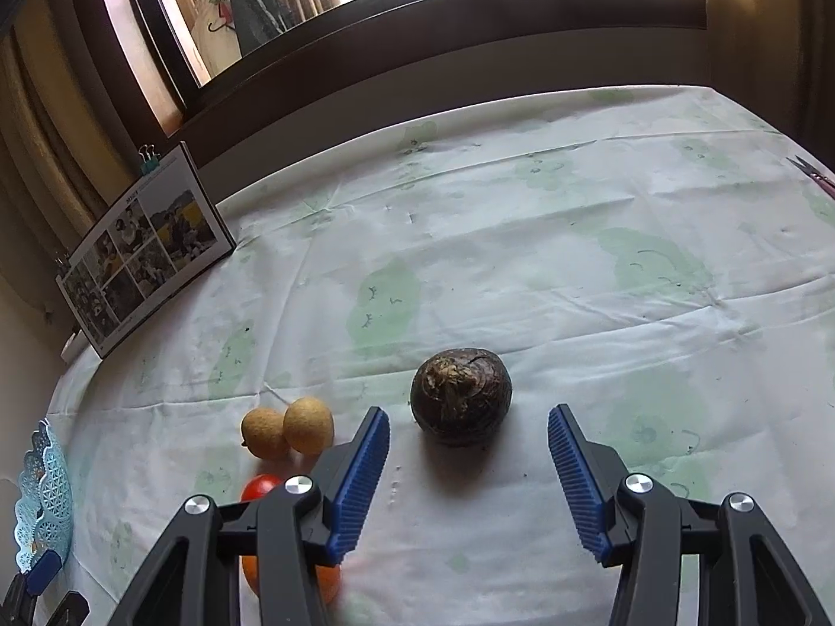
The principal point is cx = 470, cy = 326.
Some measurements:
**x, y, z in inches of the dark brown avocado relative to the camera (x right, y forward, z up)?**
[-0.1, 5.0, -1.0]

